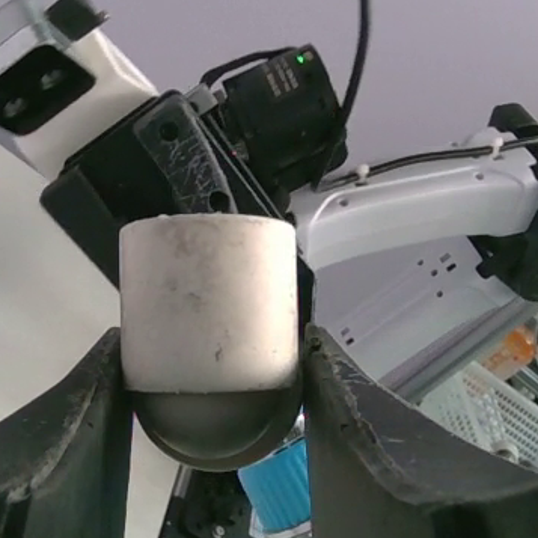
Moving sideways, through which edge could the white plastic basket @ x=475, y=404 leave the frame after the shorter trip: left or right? right
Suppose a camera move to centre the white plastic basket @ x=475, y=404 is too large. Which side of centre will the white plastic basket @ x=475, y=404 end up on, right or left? left
